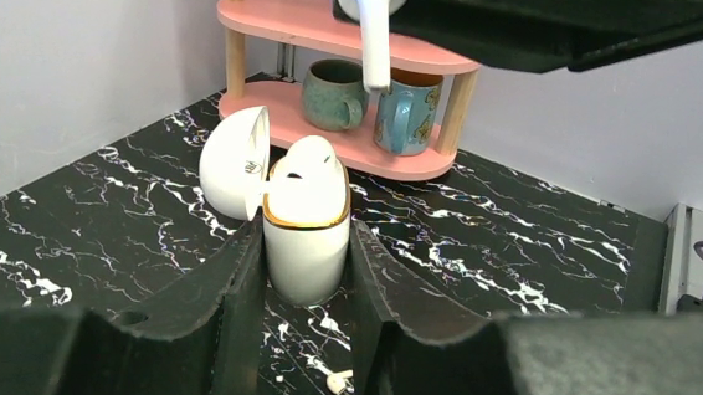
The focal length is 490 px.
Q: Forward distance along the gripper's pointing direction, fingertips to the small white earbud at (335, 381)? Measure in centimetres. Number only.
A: 6.0
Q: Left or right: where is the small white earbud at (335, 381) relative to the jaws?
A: right
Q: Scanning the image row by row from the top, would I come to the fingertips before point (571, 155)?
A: no
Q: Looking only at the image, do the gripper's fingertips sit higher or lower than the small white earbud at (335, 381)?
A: higher
